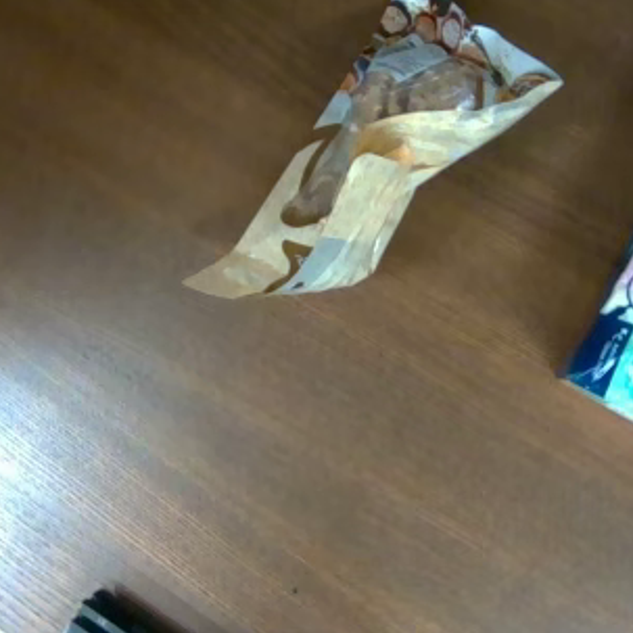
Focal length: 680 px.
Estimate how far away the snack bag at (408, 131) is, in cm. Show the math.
Physical size ≈ 16.5 cm
Opposite edges: (297, 292), (481, 28)
Size in pixels = √((481 - 297)² + (292 - 28)²) = 322 px
Distance = focal length × physical size / size in pixels = 680 × 16.5 / 322 = 34.8 cm
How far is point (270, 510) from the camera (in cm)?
41.1
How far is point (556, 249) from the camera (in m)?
0.389
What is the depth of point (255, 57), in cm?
41.9
